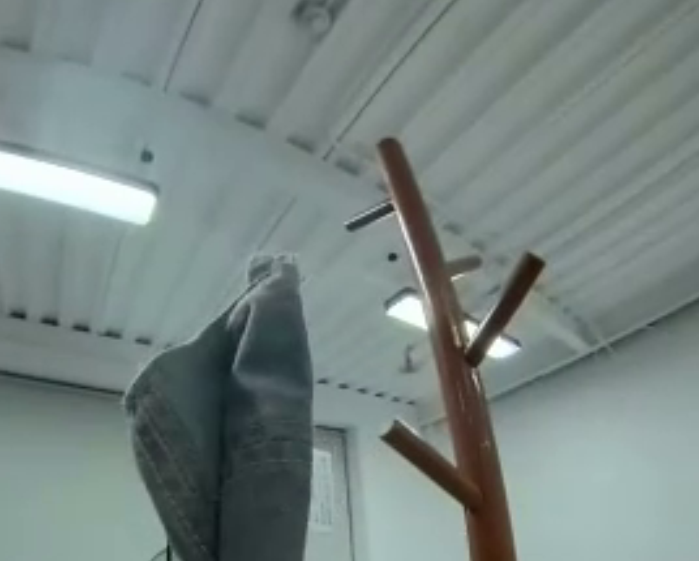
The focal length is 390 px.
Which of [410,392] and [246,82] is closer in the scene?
[246,82]

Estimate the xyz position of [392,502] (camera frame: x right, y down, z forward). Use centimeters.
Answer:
(63.1, 265.5, 439.1)

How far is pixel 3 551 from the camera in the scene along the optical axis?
1.86m

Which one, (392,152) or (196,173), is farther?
(196,173)

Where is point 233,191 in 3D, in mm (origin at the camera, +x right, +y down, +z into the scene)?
(-669, -550, 2361)

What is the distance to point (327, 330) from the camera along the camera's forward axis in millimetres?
3692

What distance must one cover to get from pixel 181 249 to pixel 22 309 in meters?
1.65

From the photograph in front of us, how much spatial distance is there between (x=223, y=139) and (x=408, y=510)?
4.58 metres

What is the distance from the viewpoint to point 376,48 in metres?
1.88

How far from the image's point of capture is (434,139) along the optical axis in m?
2.30

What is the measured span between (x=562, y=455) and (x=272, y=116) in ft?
13.22

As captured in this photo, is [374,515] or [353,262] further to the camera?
[374,515]

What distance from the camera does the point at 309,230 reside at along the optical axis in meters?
2.69

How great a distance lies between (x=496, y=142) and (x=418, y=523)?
433.4 cm

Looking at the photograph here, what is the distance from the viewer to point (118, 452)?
297.1 centimetres

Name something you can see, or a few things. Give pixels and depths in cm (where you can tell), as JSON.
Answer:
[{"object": "coat stand", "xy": [452, 395], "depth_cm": 29.4}, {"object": "cap", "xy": [230, 465]}]

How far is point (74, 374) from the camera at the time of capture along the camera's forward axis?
2.94 m

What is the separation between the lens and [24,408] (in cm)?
264.9
